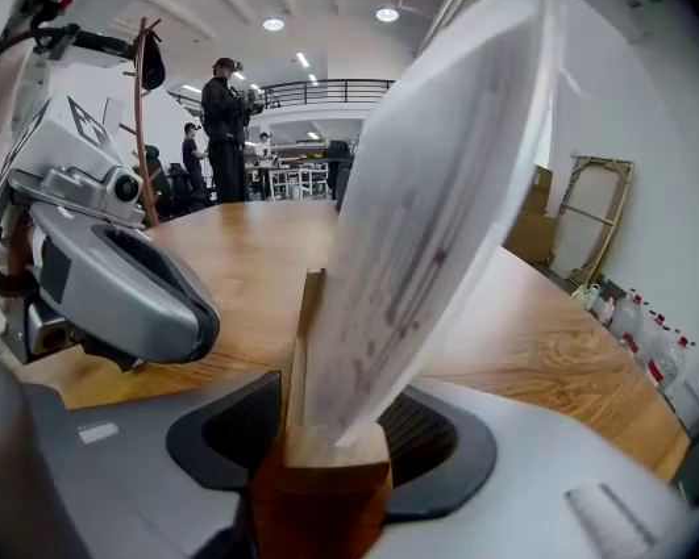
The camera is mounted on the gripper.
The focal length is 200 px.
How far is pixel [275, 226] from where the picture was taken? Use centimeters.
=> 44.2 centimeters.
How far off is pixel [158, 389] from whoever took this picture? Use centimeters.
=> 8.7 centimeters.
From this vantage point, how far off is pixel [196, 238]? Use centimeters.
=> 36.6 centimeters.
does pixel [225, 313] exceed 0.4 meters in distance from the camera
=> No.
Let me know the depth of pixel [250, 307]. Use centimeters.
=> 17.8 centimeters.
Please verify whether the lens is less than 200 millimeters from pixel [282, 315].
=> Yes.
